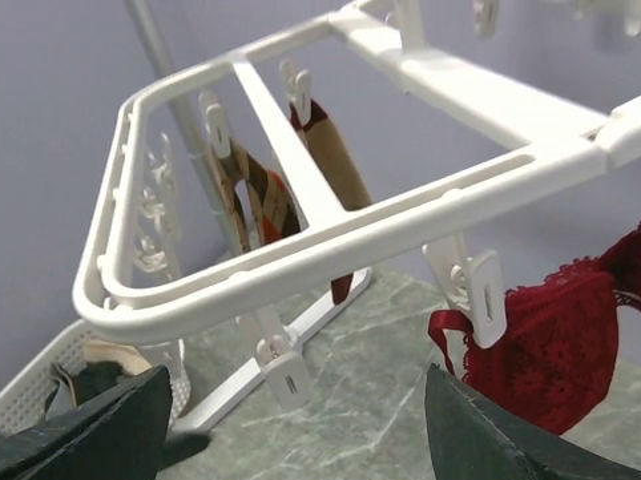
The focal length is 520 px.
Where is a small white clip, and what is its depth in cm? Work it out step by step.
Pixel: (298, 83)
Endpoints: (292, 60), (307, 122)
Span in the image = sqrt((307 - 292)^2 + (122 - 60)^2) = 64 px
Actual span ≈ 5.1 cm
Depth = focal length * actual span / span in the image = 520 * 5.1 / 64 = 41.4 cm
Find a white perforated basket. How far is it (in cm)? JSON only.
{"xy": [15, 411], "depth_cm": 72.9}
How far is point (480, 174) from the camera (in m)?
0.172
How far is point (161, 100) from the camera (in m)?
0.405
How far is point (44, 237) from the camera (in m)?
0.760
